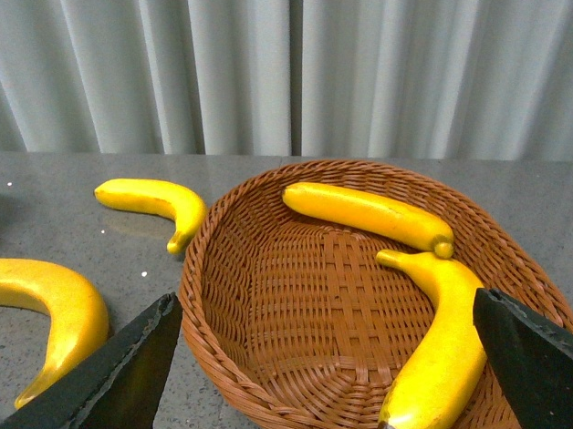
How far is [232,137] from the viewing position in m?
0.656

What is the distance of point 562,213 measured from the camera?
0.454 metres

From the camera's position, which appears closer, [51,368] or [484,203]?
[51,368]

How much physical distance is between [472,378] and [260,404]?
5.06 inches

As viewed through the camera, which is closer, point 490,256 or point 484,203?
point 490,256

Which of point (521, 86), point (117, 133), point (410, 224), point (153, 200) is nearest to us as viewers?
point (410, 224)

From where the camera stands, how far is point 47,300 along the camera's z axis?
0.276 metres

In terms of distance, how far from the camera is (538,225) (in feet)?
1.412

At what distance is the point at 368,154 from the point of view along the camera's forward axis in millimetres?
650

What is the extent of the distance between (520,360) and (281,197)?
1.100 ft

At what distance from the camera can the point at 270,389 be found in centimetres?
23.6

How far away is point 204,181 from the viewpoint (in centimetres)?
54.8

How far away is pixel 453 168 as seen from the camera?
1.936ft

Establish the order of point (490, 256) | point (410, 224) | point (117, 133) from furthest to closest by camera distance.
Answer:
point (117, 133) > point (410, 224) > point (490, 256)

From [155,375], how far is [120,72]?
645 mm

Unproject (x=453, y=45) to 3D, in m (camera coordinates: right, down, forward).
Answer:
(0.254, -0.259, 0.552)

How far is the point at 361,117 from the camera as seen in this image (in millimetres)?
632

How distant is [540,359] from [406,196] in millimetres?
334

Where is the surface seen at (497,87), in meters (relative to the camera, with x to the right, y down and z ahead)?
(0.345, -0.207, 0.590)

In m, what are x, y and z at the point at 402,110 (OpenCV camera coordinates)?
(0.199, -0.178, 0.622)

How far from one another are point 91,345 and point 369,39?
0.552 meters

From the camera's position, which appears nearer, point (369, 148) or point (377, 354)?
point (377, 354)

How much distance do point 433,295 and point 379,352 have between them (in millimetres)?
65
